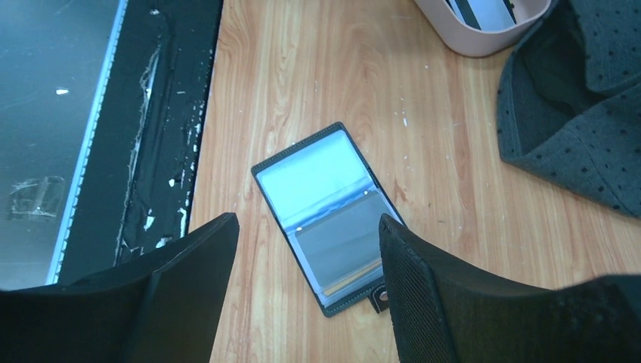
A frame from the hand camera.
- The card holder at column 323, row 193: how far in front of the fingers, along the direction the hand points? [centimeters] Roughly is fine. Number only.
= 11
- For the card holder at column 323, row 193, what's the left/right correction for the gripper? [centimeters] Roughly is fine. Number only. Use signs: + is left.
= -1
